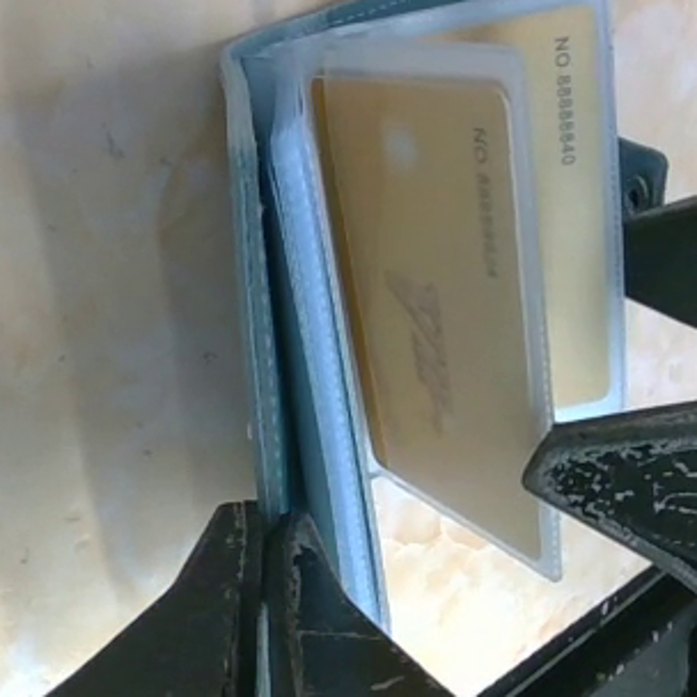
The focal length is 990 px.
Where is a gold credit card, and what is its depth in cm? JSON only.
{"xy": [418, 141], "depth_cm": 15.5}
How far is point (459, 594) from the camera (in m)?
0.281
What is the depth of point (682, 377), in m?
0.340
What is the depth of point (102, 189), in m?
0.174
